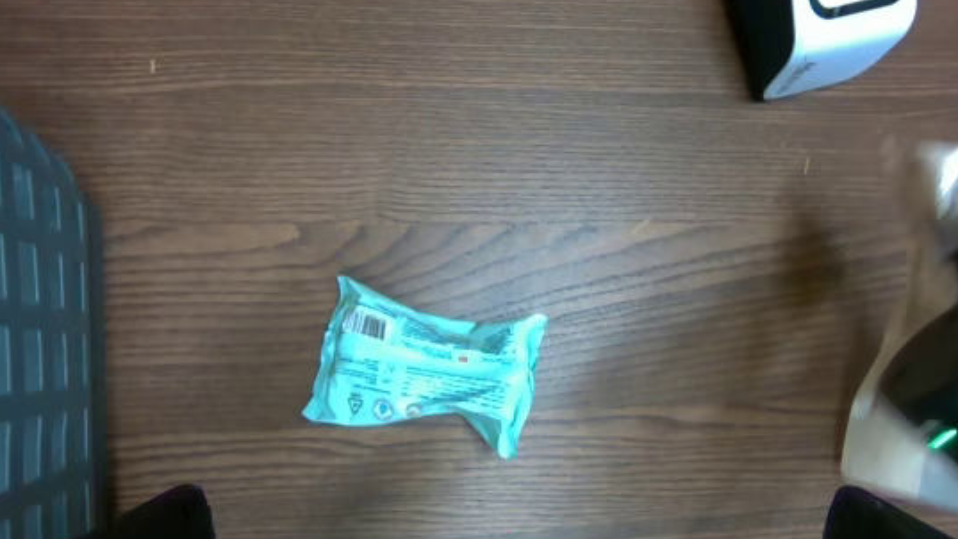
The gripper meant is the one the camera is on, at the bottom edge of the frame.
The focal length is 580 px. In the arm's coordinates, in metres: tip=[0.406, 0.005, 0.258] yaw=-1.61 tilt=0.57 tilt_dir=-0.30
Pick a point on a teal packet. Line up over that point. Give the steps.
Teal packet: at (412, 364)
Where the gripper would land: (440, 413)
Offset right in the picture ≈ -0.016 m
Offset up in the picture ≈ 0.027 m
Picture right, in the arm's axes = (cos(yaw), sin(yaw)) = (cos(-1.61), sin(-1.61)) = (-0.039, -0.999)
Picture up, in the arm's axes = (-sin(yaw), cos(yaw)) = (0.999, -0.039)
Move = offset right × picture right + offset up × picture up = -0.016 × (-0.039, -0.999) + 0.027 × (0.999, -0.039) = (0.028, 0.015) m
Target = tip + move = (0.406, 0.005) + (0.028, 0.015) = (0.434, 0.020) m
Distance to move = √(0.028² + 0.015²) = 0.032 m
Lined up before the move (within 0.02 m)? 0.032 ≥ 0.02, so no
